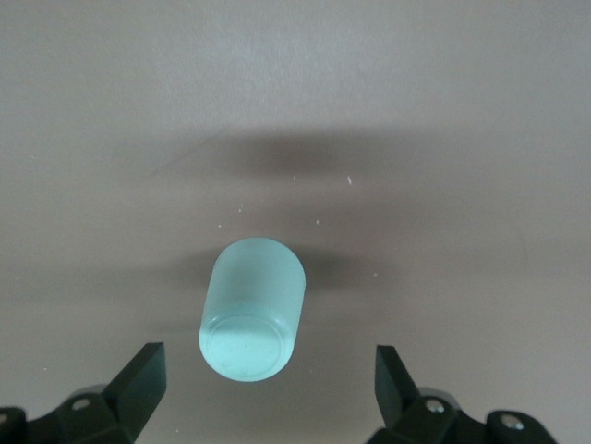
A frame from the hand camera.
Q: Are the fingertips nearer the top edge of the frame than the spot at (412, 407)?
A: yes
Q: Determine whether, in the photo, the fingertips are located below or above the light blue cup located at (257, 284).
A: below
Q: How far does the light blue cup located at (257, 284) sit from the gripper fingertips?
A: 6.4 centimeters
